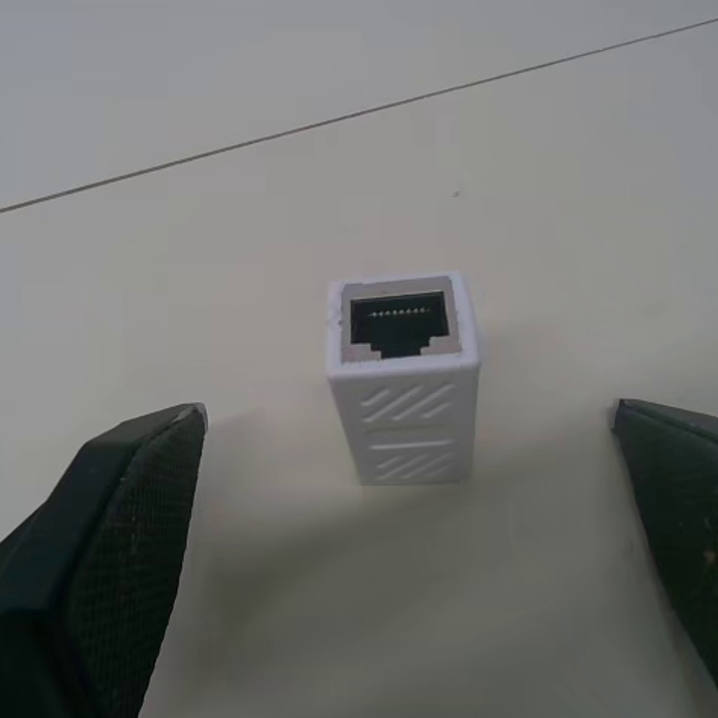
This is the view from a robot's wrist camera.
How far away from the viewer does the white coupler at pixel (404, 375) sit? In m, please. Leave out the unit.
0.084
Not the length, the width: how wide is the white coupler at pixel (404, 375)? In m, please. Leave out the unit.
0.021
